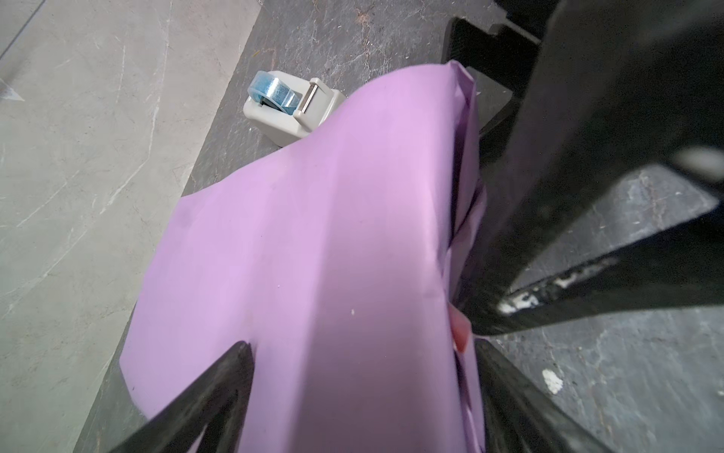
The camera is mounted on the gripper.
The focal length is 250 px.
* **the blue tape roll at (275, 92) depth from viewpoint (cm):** 23
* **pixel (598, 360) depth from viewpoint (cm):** 10
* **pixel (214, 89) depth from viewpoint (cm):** 51
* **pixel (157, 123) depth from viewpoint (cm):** 44
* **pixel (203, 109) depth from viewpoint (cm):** 50
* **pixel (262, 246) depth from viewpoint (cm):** 12
